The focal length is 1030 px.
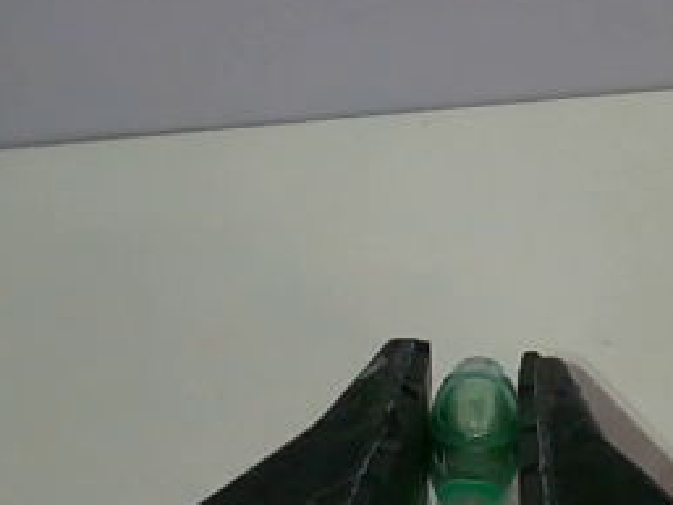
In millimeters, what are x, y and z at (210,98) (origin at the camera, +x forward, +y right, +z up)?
(430, -49, 62)

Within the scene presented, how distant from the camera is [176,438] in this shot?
1.279 ft

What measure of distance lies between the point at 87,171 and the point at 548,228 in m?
0.200

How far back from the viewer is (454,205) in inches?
15.74

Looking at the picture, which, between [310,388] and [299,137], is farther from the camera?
[299,137]

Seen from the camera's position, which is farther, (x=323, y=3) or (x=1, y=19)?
(x=1, y=19)

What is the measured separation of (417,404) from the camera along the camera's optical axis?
0.123 meters

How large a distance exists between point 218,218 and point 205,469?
0.338 ft

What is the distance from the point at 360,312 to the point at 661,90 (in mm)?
148

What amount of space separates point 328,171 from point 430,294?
0.237ft

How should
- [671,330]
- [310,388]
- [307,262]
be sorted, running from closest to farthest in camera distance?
[671,330] < [310,388] < [307,262]

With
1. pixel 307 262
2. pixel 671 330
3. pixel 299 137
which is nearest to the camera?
pixel 671 330

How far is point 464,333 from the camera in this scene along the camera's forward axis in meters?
0.374

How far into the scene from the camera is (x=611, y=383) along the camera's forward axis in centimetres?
35.0

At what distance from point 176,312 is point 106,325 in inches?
1.15

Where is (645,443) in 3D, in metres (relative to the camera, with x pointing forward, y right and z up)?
(0.219, 0.068, -0.042)

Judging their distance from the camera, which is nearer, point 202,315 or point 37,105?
point 202,315

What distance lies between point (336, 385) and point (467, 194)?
0.293 feet

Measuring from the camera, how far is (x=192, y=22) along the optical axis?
0.387m

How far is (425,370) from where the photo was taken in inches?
5.43

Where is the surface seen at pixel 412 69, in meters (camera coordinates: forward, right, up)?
(0.399, 0.030, 0.071)

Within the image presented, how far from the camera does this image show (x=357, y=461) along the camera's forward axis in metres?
0.101

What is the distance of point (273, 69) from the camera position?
0.408 meters
